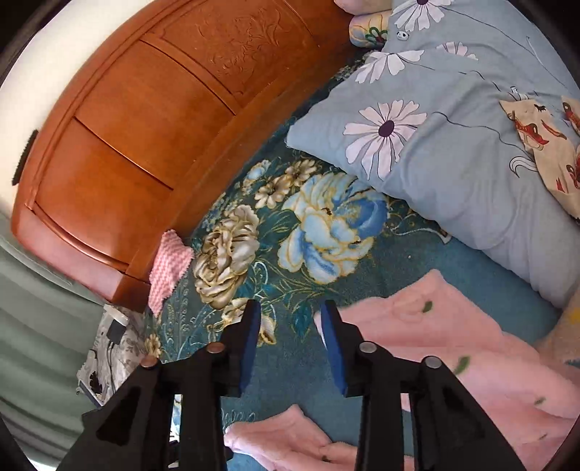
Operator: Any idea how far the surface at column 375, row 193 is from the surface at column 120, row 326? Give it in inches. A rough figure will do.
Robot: Approximately 28in.
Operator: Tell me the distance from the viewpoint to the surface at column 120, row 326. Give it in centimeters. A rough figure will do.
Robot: Maybe 49cm.
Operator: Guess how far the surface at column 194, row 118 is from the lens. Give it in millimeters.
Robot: Depth: 457mm.
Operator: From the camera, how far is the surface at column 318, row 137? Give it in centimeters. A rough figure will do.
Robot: The camera is 34cm from the surface at column 318, row 137.
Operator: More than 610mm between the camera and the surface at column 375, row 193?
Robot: no
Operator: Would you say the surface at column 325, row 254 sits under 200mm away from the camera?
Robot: no
